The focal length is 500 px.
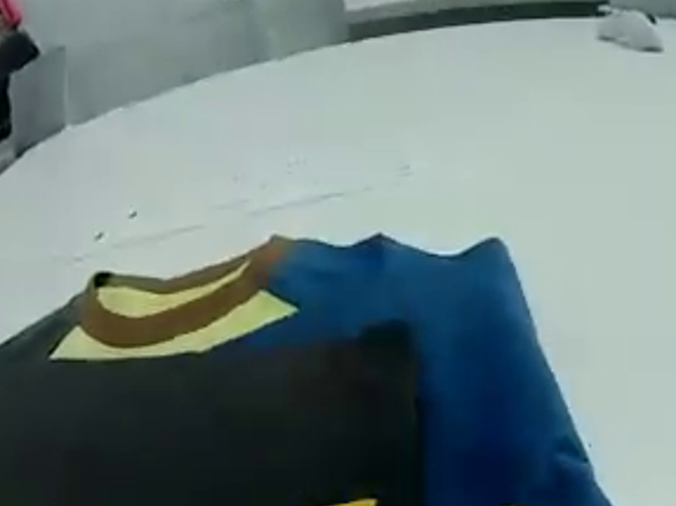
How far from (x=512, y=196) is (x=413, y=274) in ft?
0.320

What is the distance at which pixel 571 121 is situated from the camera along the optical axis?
14.11 inches

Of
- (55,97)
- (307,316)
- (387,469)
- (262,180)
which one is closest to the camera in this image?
(387,469)

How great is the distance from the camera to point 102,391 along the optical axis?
21.0 centimetres

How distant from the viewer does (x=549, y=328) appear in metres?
0.184

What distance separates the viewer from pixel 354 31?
1.923m

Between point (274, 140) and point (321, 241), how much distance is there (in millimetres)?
207

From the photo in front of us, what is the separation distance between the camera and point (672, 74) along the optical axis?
0.437 meters

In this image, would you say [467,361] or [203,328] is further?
[203,328]

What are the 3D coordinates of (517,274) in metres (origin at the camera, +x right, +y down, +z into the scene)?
(0.082, 0.009, 0.217)

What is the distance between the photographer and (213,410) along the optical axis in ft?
0.597

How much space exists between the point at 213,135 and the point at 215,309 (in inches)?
13.05

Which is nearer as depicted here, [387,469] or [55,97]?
[387,469]

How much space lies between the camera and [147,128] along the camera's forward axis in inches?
25.99

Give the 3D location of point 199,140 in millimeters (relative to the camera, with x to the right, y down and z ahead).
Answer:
(-155, -123, 522)

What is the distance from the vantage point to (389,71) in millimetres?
597

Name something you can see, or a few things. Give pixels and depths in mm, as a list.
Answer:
- garment [239,422]: 174 mm

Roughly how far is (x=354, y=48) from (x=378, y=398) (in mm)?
764
